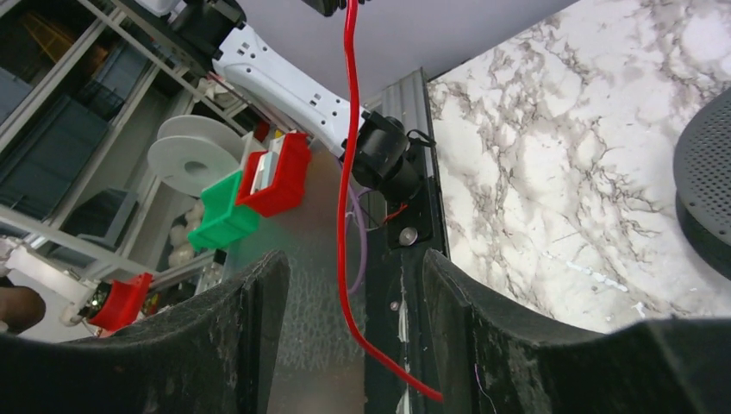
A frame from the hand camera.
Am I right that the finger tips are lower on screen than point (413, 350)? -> No.
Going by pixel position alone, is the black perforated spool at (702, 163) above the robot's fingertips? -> Yes.
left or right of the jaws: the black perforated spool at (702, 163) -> Right.
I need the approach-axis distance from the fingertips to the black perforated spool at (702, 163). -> 14.5 centimetres.
